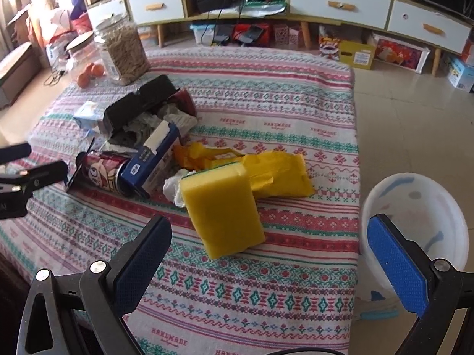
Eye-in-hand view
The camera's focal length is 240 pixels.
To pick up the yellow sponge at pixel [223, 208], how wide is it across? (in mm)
57 mm
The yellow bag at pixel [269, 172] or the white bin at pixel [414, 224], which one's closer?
the yellow bag
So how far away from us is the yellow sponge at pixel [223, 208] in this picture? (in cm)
18.8 cm
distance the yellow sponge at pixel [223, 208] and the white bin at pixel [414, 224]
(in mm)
329 mm
